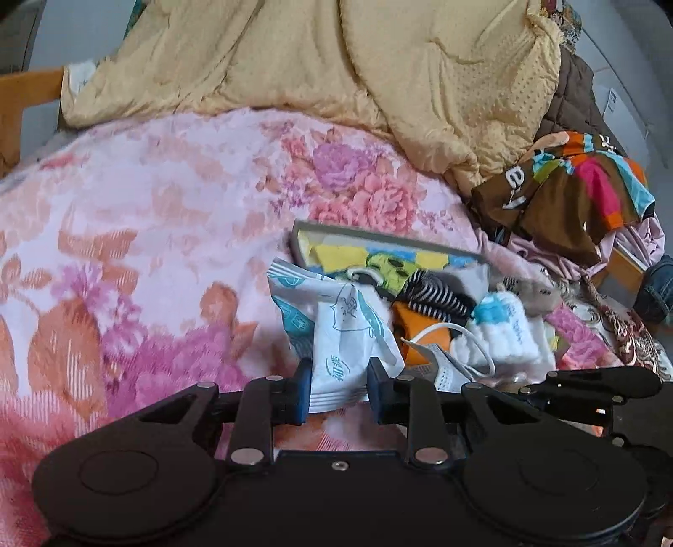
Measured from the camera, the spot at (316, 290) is 16.1 centimetres away.
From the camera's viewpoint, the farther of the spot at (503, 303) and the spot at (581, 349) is the spot at (581, 349).
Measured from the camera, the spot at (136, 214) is 21.2 centimetres away.
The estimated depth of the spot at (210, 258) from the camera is 25.7 centimetres.
